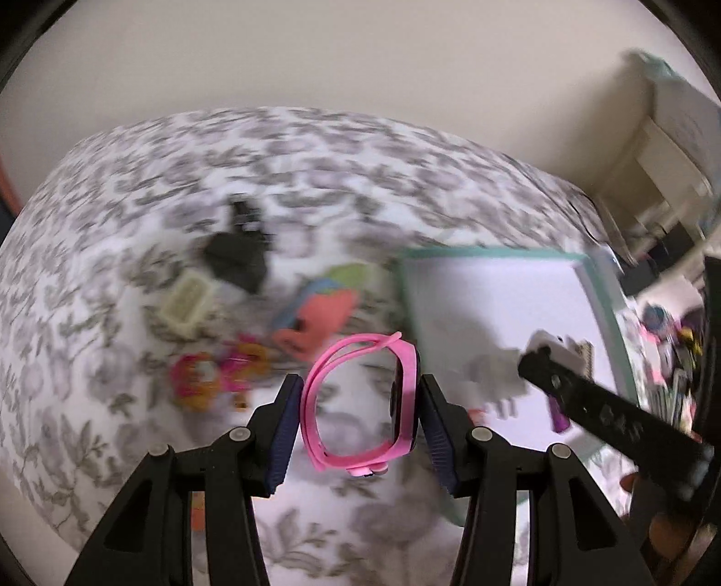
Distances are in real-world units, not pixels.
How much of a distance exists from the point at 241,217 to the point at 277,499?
0.23 metres

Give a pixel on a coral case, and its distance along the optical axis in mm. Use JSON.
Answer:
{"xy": [318, 323], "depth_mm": 204}

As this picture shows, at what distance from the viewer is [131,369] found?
17.5 cm

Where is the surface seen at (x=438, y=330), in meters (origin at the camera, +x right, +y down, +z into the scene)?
(0.067, 0.032, 0.235)

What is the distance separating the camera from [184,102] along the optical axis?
37.9 centimetres

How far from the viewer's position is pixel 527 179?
0.41m

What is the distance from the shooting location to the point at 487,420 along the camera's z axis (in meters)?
0.20

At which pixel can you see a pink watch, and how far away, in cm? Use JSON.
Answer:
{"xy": [359, 407], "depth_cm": 19.7}

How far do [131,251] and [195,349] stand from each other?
152mm

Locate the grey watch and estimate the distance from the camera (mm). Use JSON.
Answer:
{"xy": [556, 350], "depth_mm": 142}

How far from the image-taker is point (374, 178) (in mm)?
323

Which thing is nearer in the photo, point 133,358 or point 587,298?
point 133,358

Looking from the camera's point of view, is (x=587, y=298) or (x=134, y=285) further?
(x=587, y=298)

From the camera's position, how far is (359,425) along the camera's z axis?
0.624ft

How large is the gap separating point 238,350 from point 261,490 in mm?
137

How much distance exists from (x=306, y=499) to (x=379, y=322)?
15.2 centimetres

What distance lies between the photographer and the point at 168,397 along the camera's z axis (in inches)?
6.80

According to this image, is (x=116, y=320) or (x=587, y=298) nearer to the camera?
(x=116, y=320)

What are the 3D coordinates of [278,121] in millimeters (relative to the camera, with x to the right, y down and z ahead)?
(-129, -274, 374)

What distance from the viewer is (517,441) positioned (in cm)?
19.3
